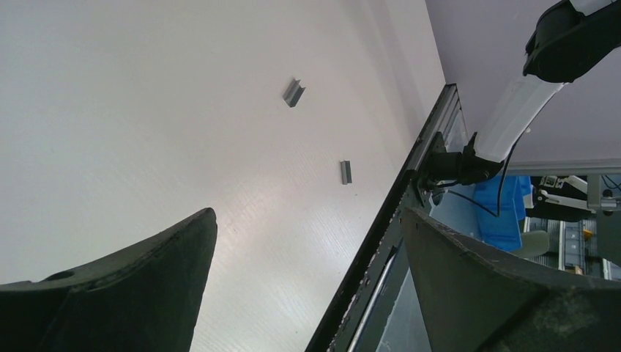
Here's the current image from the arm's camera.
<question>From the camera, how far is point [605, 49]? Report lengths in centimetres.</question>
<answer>Roughly 37 centimetres from the viewpoint.</answer>
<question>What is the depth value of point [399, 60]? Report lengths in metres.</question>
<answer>Roughly 0.62 metres from the viewpoint.</answer>
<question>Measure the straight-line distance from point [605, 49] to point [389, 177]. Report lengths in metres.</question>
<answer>0.33 metres or so.</answer>
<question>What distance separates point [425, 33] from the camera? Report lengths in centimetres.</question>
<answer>Point [425, 33] sits about 72 centimetres away.</answer>
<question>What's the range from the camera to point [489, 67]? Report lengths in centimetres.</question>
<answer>I'd estimate 80 centimetres.</answer>
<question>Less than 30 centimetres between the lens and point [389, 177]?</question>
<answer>Nope</answer>
